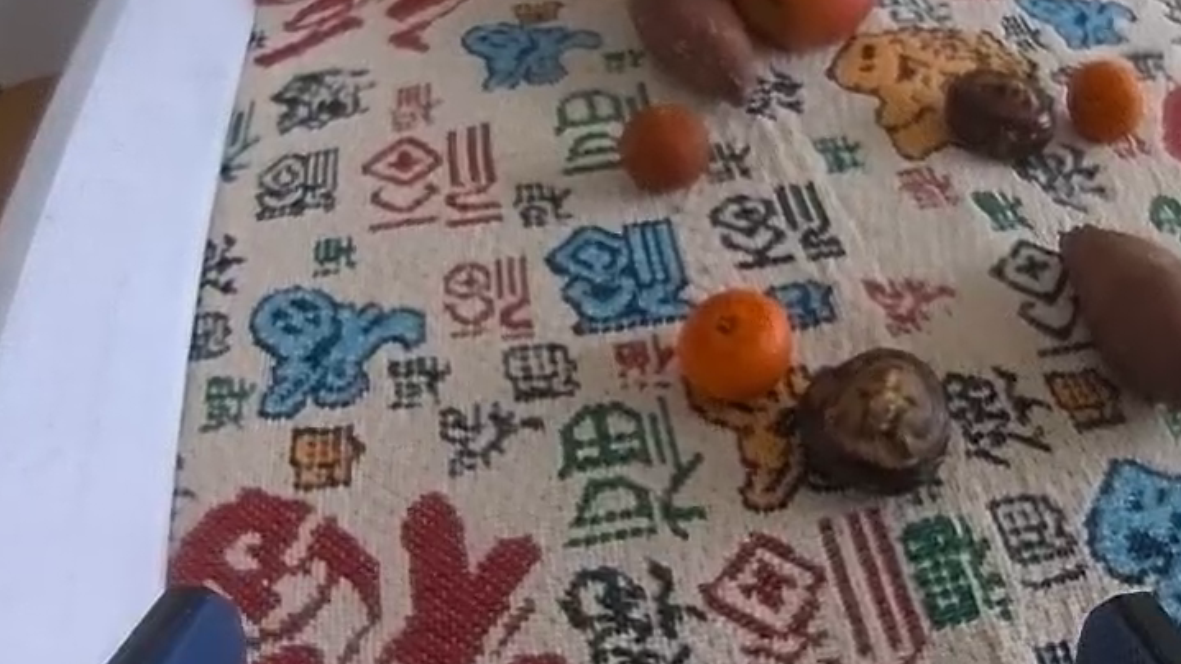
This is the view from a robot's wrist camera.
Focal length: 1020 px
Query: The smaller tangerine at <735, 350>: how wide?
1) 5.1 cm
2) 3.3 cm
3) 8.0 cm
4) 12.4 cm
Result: 2)
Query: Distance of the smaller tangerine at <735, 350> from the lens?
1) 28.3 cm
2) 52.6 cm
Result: 1)
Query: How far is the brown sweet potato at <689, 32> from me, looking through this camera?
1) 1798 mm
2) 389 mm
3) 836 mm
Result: 2)
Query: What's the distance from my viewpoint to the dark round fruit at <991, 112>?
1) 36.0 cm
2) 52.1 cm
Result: 1)
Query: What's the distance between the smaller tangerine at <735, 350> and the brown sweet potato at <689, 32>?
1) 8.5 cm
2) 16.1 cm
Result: 2)
